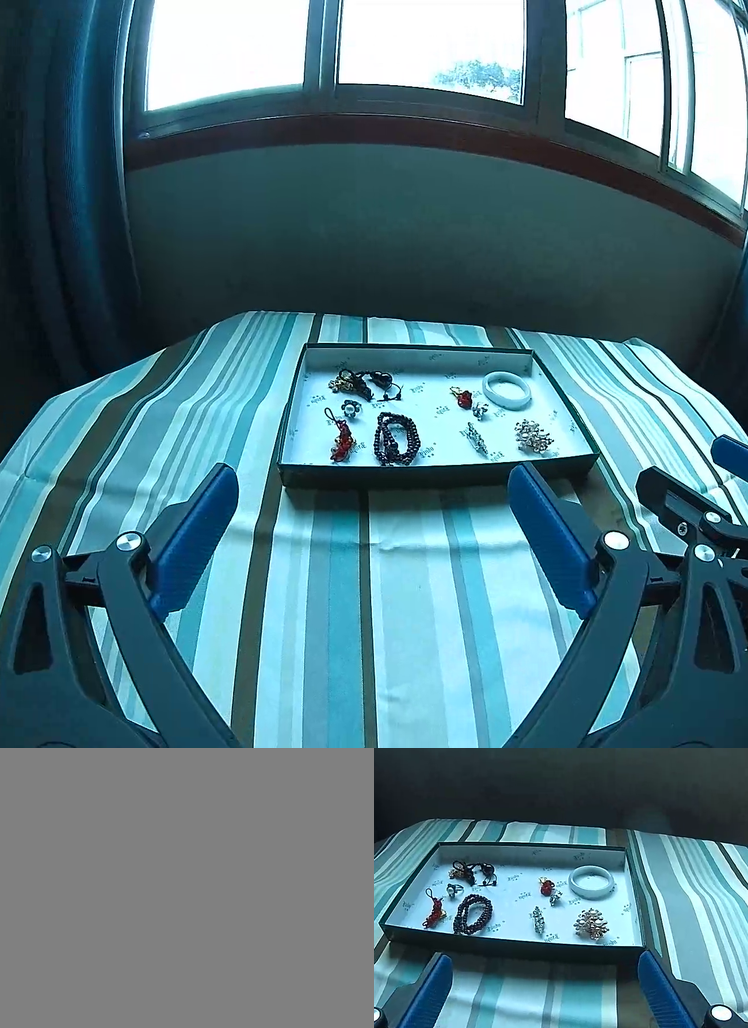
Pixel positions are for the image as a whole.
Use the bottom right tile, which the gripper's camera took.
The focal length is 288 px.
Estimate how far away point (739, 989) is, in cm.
26.5
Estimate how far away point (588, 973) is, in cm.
30.8
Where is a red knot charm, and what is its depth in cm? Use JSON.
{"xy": [434, 914], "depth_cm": 37.3}
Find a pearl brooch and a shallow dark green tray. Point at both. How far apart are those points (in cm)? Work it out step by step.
Pearl brooch: pixel (590, 923), depth ≈ 34.9 cm
Shallow dark green tray: pixel (514, 945), depth ≈ 30.8 cm
Offset across the image ≈ 9.1 cm
Depth offset = 34.9 - 30.8 = 4.1 cm
Straight-line distance = sqrt(offset across the image^2 + depth offset^2) = sqrt(9.1^2 + 4.1^2) = 10.0 cm
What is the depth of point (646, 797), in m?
0.778
